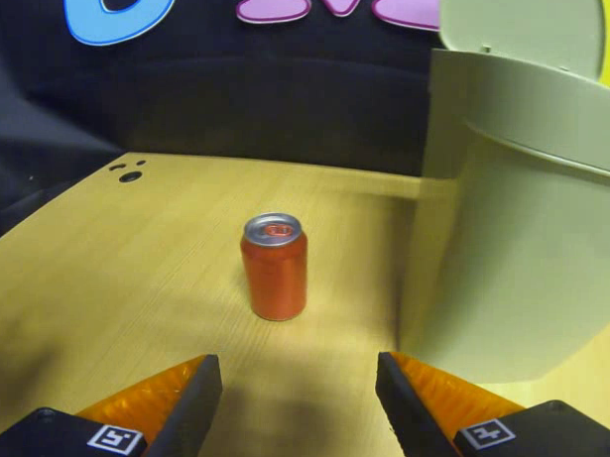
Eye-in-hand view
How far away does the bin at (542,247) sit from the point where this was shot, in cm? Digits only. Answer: 13.2
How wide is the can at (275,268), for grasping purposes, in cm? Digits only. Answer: 5.8
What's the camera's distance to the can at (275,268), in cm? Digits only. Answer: 28.3
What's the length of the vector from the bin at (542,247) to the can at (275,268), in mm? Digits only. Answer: 214
